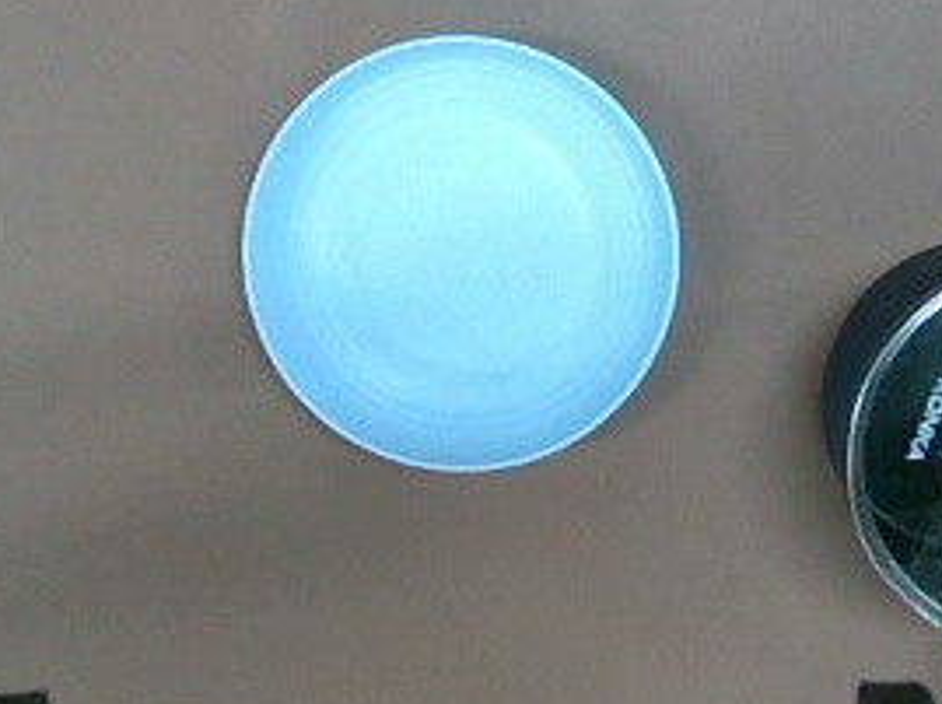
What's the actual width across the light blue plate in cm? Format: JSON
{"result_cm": 19.9}
